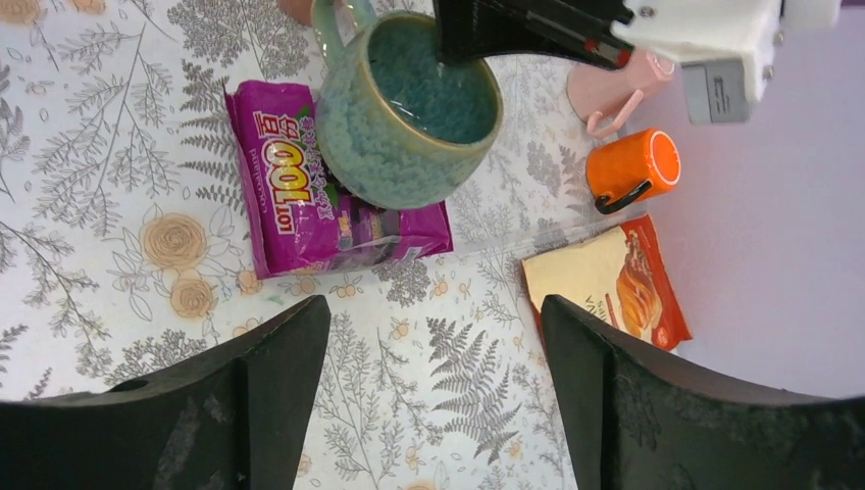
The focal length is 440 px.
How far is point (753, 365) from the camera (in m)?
0.576
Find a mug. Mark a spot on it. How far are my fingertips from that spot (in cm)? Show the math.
Where the fingertips would meet: at (434, 304), depth ≈ 14.9 cm
Mug: at (403, 123), depth ≈ 22.3 cm
Ahead = object depth - fingertip depth = 22.3 - 14.9 = 7.4 cm
Right of the fingertips ≈ -1.6 cm
Down from the fingertips ≈ -8.3 cm
Distance = √(ahead² + right² + down²) = √(7.4² + (-1.6)² + (-8.3)²) = 11.2 cm
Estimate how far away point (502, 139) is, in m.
0.509
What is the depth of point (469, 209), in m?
0.463
